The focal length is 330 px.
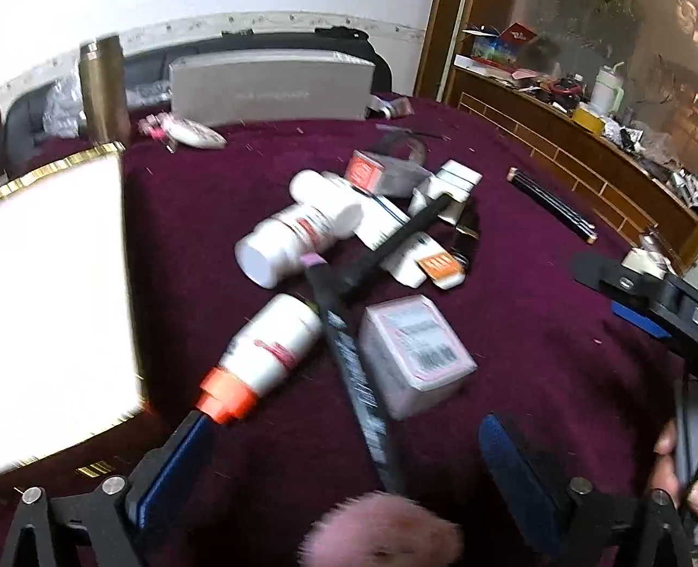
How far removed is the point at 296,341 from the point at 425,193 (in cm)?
18.2

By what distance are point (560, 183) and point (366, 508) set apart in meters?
0.57

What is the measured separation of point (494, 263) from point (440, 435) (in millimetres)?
168

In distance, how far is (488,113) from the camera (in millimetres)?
1120

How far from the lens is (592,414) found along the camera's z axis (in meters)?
0.17

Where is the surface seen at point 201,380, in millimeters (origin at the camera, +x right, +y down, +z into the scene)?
(-76, 48, 153)

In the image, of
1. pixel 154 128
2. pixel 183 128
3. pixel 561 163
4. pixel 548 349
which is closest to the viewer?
pixel 548 349

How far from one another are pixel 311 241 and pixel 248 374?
0.323 feet

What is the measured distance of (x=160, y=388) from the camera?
0.15 metres

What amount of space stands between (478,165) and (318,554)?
1.572 ft

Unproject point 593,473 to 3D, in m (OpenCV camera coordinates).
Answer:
(0.152, 0.110, 0.136)

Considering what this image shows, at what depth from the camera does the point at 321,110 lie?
17.72 inches

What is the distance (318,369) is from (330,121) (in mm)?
407

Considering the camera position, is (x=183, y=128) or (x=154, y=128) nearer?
(x=183, y=128)

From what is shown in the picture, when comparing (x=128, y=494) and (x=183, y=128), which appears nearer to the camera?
(x=128, y=494)

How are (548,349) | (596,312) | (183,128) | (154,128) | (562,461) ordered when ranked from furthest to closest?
(154,128), (183,128), (596,312), (548,349), (562,461)

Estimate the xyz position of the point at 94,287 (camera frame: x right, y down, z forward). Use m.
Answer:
(-0.174, -0.003, 0.179)

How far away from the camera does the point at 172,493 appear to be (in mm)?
67

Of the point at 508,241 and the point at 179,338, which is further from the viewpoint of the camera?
the point at 508,241

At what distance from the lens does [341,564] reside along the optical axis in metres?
0.08

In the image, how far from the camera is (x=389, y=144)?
1.003 feet

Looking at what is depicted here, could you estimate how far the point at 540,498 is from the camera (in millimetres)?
58

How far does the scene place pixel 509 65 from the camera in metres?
1.03
